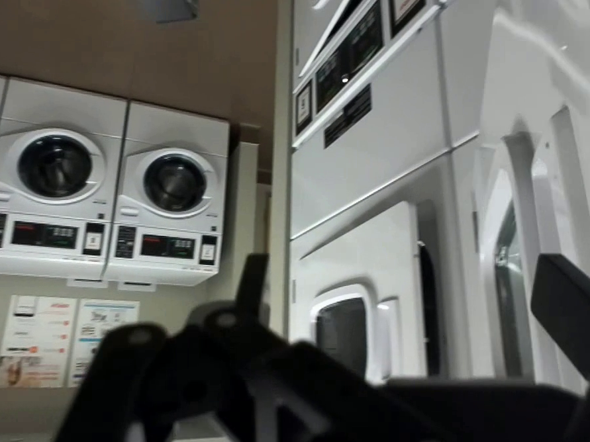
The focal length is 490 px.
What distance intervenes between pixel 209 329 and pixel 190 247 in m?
3.591

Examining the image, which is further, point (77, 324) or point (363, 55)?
point (77, 324)

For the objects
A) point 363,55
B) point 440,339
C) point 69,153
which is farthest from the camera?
point 69,153

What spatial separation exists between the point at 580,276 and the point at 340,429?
0.321 ft

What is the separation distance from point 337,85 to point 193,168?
2539 millimetres

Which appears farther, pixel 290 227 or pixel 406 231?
pixel 290 227

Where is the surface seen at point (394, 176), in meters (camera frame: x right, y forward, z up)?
(0.201, 0.968, 0.090)

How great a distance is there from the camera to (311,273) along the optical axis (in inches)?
47.66

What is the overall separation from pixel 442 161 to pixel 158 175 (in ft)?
9.991

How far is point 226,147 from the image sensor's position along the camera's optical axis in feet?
12.338

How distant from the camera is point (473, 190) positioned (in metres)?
0.756

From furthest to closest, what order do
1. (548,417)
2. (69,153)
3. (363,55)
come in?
1. (69,153)
2. (363,55)
3. (548,417)

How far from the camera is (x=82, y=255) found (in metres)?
3.450

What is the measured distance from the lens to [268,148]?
12.864 feet

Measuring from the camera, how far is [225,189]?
150.01 inches

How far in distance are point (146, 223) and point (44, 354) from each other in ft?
4.279

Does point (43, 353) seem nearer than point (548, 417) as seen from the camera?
No

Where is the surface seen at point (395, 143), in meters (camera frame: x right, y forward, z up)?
(0.205, 0.981, 0.157)

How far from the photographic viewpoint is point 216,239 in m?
3.679

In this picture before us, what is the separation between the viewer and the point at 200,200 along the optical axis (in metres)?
3.650

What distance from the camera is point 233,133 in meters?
3.837

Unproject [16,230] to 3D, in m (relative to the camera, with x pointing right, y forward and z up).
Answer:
(-1.897, 3.369, -0.065)

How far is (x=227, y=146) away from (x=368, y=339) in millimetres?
3057
